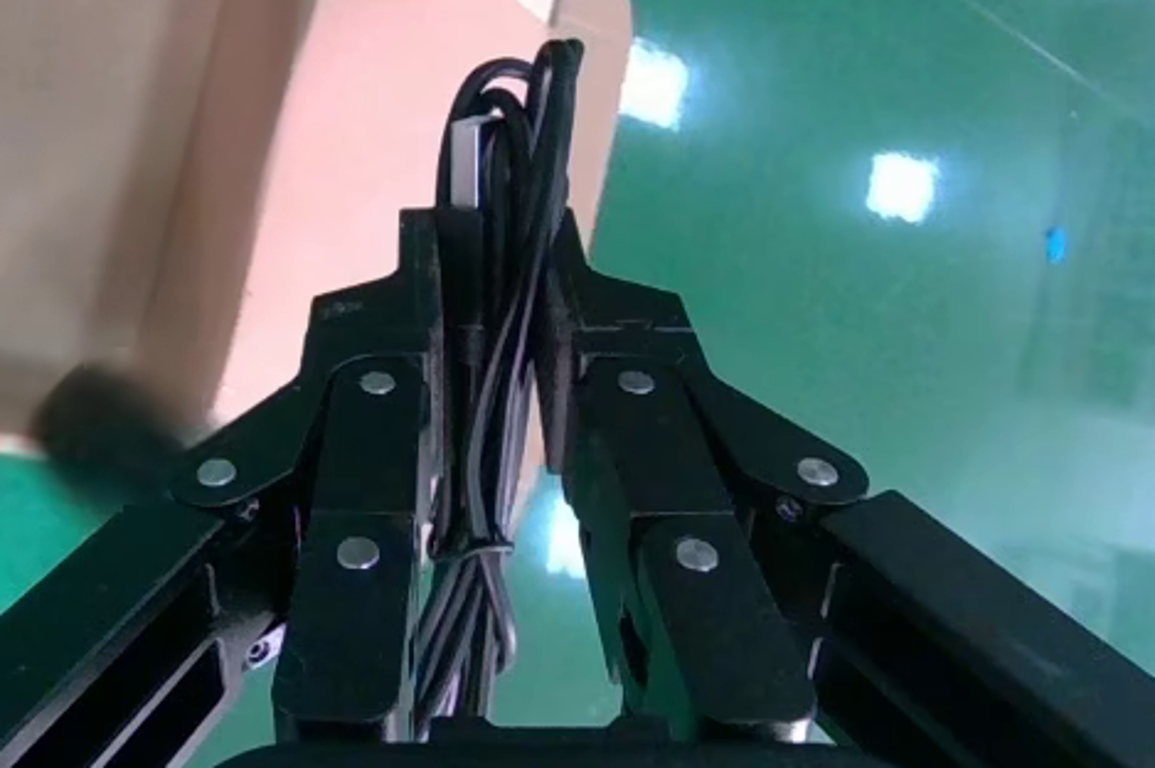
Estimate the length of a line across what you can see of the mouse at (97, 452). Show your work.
True size ~ 4.2 cm
Edges: (68, 484), (149, 397)
Size in the image = sqrt((149 - 68)**2 + (484 - 397)**2) = 119 px
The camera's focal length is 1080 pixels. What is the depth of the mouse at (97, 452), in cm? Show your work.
Depth = focal length * true size / size in the image = 1080 * 4.2 / 119 = 38.1 cm
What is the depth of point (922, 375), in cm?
73.2
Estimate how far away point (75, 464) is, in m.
0.39
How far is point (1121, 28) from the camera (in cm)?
87.6
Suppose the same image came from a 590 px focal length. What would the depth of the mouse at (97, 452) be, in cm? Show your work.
Depth = focal length * true size / size in the image = 590 * 4.2 / 119 = 20.8 cm
